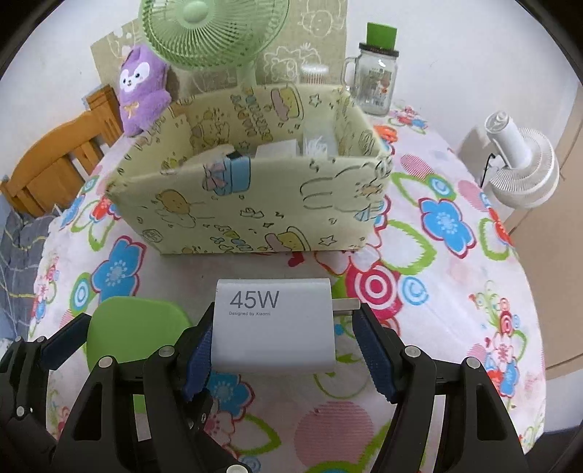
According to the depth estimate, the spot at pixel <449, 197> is 0.23 m from the camera.
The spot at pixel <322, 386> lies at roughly 0.14 m from the camera.
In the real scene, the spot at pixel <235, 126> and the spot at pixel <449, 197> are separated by 0.28 m, point to point.
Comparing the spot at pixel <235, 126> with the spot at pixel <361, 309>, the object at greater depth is the spot at pixel <235, 126>.
